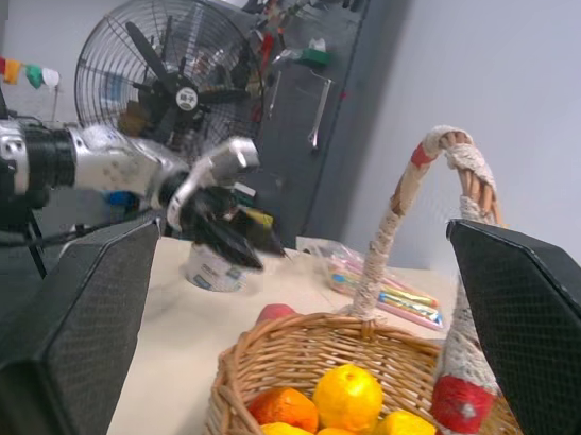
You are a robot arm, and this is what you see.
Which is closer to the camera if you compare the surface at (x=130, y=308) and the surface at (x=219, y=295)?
The surface at (x=130, y=308).

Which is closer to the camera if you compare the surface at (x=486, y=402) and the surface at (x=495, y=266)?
The surface at (x=495, y=266).

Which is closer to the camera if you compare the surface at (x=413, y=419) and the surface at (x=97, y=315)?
The surface at (x=97, y=315).

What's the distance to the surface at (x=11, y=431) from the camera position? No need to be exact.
~6 cm.

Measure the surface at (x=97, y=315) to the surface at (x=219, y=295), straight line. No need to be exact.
~55 cm.

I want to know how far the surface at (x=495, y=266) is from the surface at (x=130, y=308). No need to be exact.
~7 cm.

